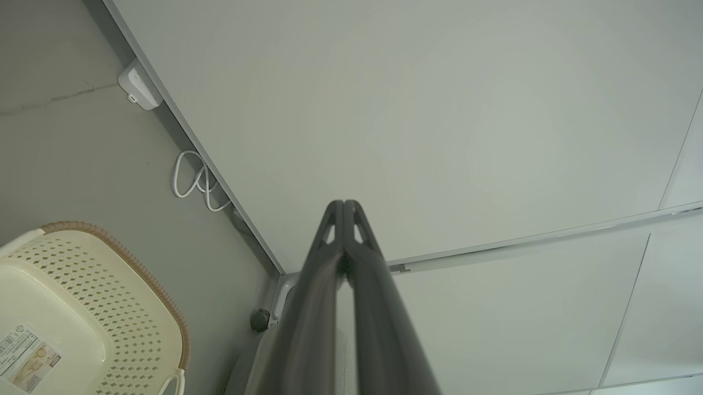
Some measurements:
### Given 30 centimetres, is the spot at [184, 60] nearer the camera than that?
no

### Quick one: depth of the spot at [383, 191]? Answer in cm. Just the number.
74.7

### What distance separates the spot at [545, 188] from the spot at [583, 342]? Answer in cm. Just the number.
92.0

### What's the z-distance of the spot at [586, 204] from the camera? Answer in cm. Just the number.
74.3

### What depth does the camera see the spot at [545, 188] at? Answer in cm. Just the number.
72.0

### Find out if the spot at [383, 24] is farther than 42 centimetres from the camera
yes

